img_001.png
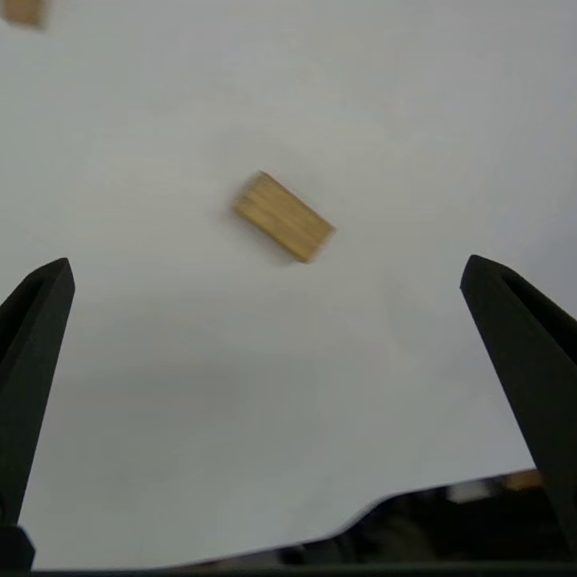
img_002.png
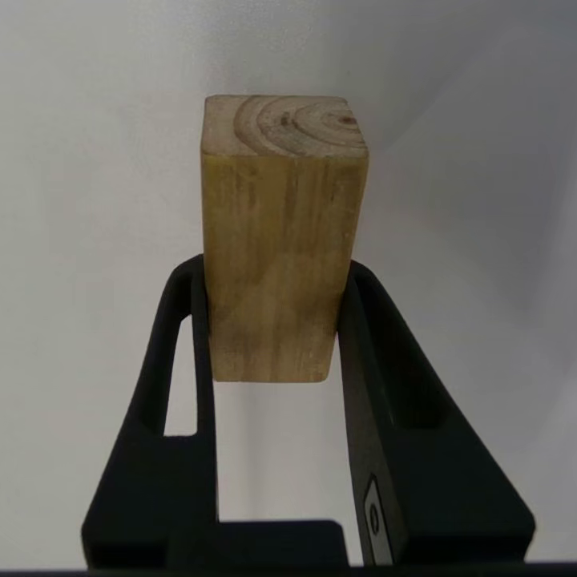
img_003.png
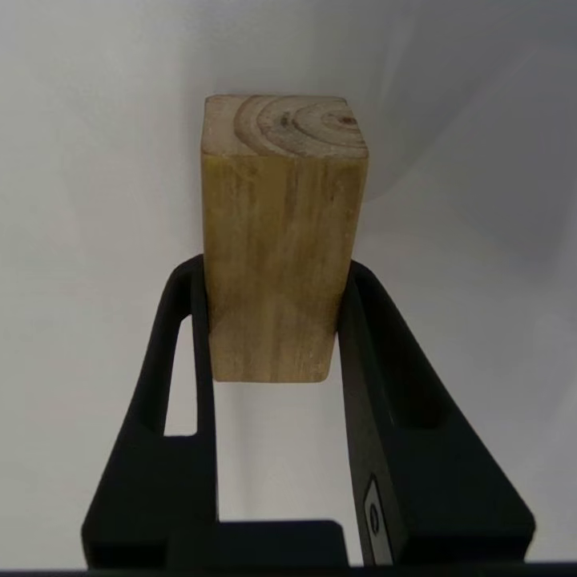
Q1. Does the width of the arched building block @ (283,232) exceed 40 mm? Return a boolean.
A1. false

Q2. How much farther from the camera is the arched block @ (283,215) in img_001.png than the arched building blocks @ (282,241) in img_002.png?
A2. 228 mm

